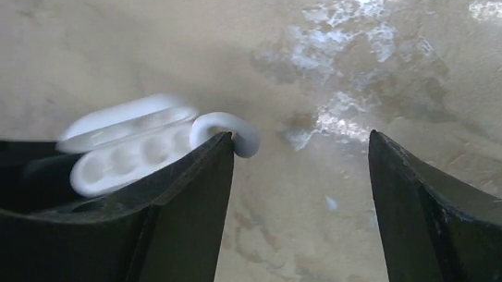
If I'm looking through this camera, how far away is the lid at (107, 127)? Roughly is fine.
171 millimetres
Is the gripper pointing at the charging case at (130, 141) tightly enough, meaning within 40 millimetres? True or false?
False
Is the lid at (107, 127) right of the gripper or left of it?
Left
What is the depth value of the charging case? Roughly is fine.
184 millimetres
